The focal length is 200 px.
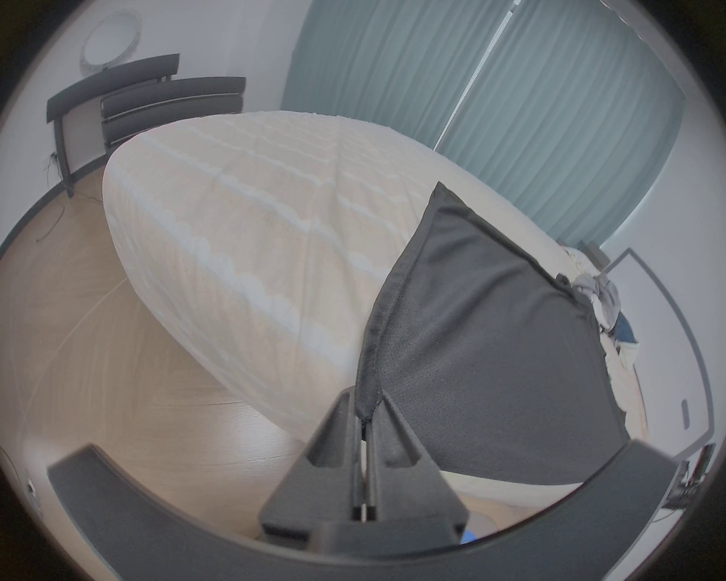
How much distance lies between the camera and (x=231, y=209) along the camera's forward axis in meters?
0.143

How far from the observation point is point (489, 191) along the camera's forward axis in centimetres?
86.0

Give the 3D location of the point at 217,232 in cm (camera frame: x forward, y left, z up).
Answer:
(12.7, 11.2, 4.5)

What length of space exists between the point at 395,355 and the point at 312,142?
405 millimetres

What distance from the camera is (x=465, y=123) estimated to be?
3.499 ft

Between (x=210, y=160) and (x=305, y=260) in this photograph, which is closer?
(x=305, y=260)

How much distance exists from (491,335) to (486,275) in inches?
2.80

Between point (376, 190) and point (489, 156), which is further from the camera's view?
point (489, 156)

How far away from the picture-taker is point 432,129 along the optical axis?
47.26 inches

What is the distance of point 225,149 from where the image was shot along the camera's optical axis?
0.203 meters

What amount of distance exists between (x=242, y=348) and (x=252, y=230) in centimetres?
8.8

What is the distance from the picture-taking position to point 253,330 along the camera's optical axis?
11.2 centimetres

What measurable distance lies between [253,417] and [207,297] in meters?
0.424

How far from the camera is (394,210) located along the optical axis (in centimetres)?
23.7

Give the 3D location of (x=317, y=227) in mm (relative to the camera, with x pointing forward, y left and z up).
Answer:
(157, 38, 52)

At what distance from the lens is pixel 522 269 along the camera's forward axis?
23.5 centimetres

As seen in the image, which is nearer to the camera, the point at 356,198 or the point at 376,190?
the point at 356,198

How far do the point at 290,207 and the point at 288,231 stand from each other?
3.6 centimetres

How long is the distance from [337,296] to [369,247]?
0.067 metres

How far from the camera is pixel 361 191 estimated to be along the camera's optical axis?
0.240 metres

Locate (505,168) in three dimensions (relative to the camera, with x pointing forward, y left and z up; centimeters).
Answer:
(113.3, -109.2, 92.6)

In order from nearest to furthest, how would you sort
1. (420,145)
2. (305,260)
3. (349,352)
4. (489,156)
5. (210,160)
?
(349,352) < (305,260) < (210,160) < (420,145) < (489,156)

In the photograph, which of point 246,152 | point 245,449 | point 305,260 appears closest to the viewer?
point 305,260
